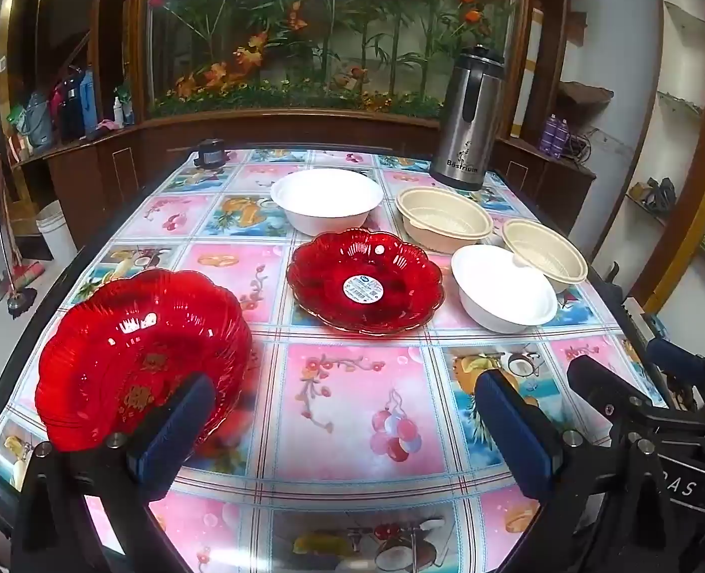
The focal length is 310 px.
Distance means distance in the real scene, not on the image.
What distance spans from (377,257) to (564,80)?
1737 mm

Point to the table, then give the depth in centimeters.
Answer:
(359, 405), 23.6 centimeters

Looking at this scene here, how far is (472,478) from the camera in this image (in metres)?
0.188

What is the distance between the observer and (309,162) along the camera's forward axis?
0.619 meters

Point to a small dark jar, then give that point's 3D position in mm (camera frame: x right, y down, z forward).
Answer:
(211, 154), at (-292, -275, 557)

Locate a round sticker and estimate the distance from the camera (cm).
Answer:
(364,282), 34.4 cm

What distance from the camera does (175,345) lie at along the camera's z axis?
24.9 centimetres

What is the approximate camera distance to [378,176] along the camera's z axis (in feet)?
1.943

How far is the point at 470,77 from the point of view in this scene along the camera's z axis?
1.464 ft

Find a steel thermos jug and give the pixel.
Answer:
[467,119]

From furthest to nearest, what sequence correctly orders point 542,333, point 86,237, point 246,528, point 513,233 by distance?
point 86,237, point 513,233, point 542,333, point 246,528

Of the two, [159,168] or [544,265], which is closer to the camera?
[544,265]

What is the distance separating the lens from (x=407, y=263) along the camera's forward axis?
1.161ft

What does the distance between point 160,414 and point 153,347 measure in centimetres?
21.9

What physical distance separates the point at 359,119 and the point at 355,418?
4.282 ft

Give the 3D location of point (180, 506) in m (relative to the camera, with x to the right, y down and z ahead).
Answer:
(-0.116, 0.151, 0.147)

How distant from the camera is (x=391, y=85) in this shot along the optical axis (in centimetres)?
120.6

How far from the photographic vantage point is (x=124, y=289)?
0.242 meters

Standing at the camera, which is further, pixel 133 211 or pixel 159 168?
pixel 159 168

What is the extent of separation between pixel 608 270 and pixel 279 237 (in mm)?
1563

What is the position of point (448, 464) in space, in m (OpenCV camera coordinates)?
(0.072, 0.134, 0.197)
